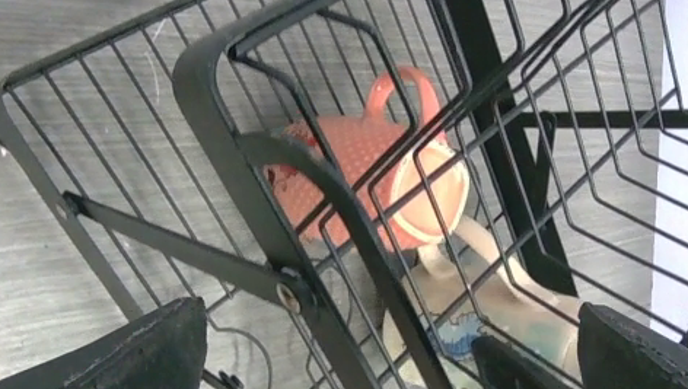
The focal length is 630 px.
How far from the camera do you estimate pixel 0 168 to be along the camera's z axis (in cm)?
32.4

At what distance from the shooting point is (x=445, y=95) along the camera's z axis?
0.489 meters

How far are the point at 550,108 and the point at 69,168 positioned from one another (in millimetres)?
410

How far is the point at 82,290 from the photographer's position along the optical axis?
1.142 feet

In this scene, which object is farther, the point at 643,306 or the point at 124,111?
the point at 643,306

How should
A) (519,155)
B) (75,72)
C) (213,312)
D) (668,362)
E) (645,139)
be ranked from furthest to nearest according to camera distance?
(645,139), (519,155), (213,312), (75,72), (668,362)

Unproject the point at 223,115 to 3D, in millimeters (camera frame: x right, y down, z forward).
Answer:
(-22, -15, 122)

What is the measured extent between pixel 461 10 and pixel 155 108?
0.674ft

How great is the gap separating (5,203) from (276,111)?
158 mm

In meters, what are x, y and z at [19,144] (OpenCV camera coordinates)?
(-0.144, -0.022, 0.296)

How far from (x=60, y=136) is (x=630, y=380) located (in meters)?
0.309

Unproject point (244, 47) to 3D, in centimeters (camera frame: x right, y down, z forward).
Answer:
(-1.8, -2.7, 12.2)

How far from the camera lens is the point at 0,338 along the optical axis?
32.7 centimetres

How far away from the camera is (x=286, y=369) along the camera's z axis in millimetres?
411

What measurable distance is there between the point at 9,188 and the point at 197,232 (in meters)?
0.098

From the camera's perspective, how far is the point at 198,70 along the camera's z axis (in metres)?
0.121

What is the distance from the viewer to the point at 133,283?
35.9 cm

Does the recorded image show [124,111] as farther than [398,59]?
No

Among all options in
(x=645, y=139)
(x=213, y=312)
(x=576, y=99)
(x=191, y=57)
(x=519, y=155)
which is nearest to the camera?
(x=191, y=57)

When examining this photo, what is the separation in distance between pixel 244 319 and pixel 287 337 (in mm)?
33

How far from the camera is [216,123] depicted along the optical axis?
0.407ft

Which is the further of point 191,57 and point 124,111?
point 124,111

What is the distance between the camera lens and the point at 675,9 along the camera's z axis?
693 mm
